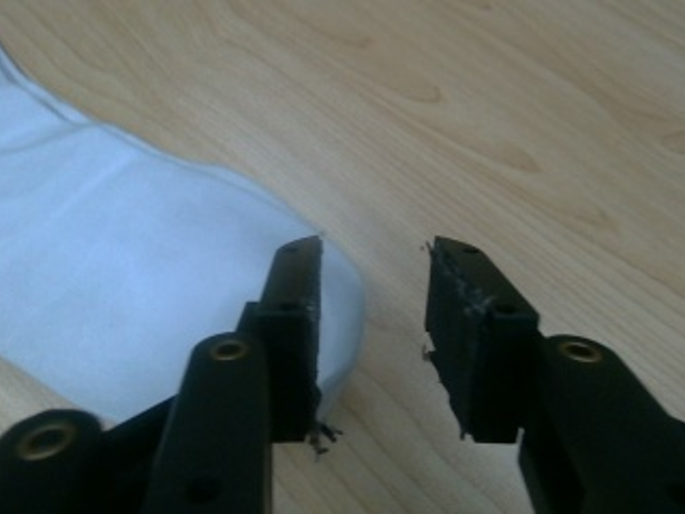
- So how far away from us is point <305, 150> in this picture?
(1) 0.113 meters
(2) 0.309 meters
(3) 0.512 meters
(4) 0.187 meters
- 4
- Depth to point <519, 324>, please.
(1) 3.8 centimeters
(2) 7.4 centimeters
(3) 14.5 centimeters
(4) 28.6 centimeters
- 2
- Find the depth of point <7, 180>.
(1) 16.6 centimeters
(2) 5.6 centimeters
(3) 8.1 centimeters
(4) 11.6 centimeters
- 1
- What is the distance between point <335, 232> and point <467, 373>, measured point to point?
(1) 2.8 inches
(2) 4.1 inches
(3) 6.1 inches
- 2
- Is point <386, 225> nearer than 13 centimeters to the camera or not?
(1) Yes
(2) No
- 2
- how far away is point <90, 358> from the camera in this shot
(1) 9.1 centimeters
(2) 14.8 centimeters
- 2
